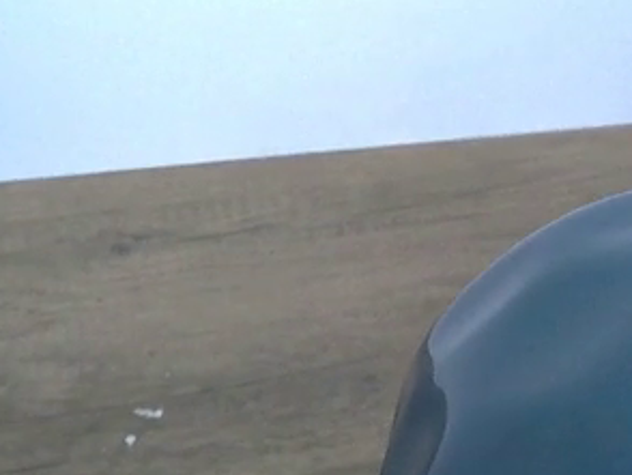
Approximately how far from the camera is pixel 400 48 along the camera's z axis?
627mm

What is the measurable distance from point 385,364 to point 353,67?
24.3 cm

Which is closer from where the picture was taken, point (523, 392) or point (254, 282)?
point (523, 392)

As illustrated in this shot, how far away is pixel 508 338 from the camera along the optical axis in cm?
8.8

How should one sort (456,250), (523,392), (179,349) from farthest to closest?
1. (456,250)
2. (179,349)
3. (523,392)

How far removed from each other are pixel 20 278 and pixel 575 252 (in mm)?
488

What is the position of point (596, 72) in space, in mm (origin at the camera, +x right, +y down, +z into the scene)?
(223, -130, 677)

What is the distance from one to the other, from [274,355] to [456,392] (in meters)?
0.40

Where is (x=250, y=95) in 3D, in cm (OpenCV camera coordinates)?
(-4.6, -9.9, 62.3)

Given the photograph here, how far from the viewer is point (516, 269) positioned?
99mm

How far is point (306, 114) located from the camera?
64.1 centimetres

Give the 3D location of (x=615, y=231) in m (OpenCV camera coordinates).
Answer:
(0.034, -0.001, 0.094)

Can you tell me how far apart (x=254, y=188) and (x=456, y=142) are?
171 millimetres

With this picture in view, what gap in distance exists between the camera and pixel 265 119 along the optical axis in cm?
63.6

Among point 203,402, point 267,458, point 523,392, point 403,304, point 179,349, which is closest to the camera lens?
point 523,392

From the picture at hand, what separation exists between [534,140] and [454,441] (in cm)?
63.3

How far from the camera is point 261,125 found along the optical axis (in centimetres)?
63.9

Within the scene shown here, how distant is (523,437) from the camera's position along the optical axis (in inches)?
2.95

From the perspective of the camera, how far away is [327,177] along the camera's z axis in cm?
63.3

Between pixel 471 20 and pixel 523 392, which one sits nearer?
pixel 523 392

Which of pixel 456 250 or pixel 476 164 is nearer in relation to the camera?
pixel 456 250

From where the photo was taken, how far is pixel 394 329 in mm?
504
